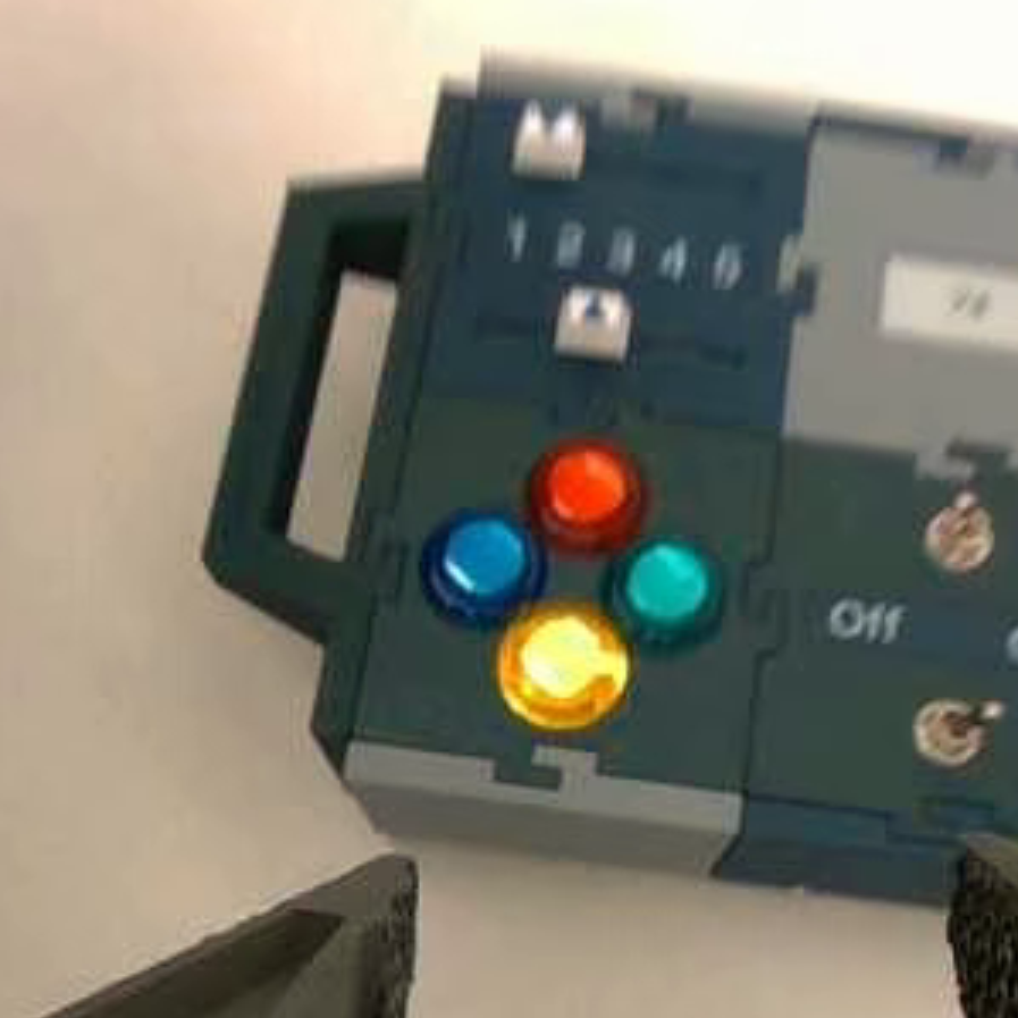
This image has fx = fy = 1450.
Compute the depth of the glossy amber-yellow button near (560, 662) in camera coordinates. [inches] 14.1 in
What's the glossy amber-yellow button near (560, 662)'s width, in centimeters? 3.4 cm
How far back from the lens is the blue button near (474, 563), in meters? 0.365 m
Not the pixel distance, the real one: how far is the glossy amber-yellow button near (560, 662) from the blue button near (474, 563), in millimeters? 33 mm
